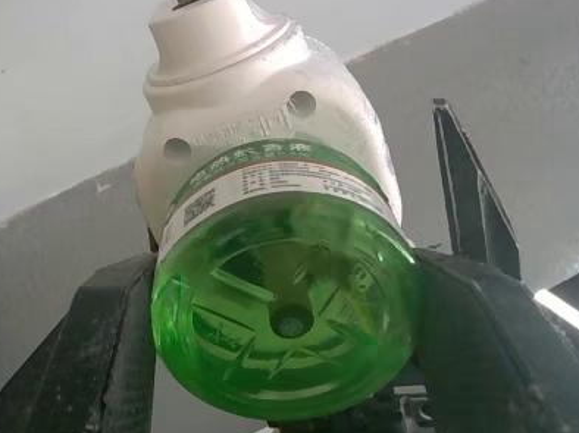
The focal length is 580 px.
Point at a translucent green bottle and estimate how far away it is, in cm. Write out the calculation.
Location: (287, 297)
Opposite edges: (269, 418), (309, 142)
Apparent size = √((309 - 269)² + (418 - 142)²) = 279 px
True size ≈ 4.6 cm
Depth = focal length × true size / apparent size = 580 × 4.6 / 279 = 9.6 cm
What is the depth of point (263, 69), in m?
0.105
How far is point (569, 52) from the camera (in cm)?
70.7
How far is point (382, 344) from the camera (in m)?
0.089
